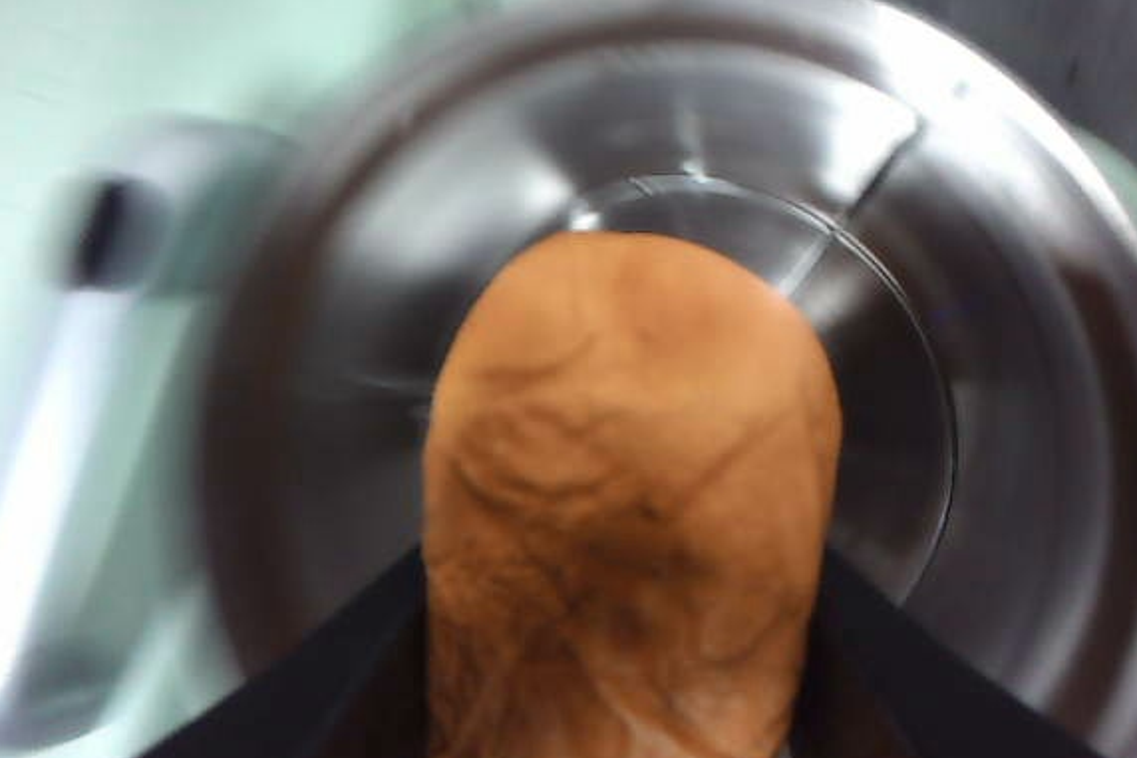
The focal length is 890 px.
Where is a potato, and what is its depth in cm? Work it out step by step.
Pixel: (629, 524)
Edges: (424, 525), (827, 525)
Apparent size = 827 - 424 = 403 px
Actual size ≈ 4.3 cm
Depth = focal length * actual size / apparent size = 890 * 4.3 / 403 = 9.5 cm
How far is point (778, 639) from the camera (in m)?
0.09
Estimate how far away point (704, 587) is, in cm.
8.7
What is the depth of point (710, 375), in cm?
9.1
